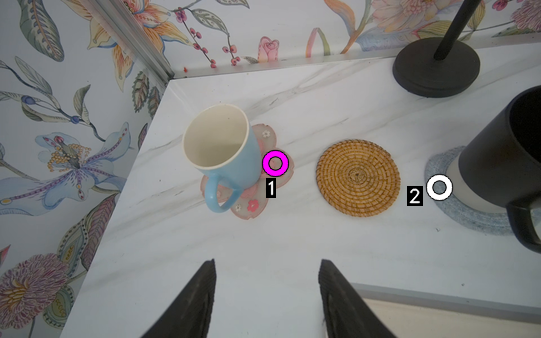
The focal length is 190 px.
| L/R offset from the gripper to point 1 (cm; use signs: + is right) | 1.5 |
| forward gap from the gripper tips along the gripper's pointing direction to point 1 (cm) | 21.1 |
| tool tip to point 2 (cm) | 25.9 |
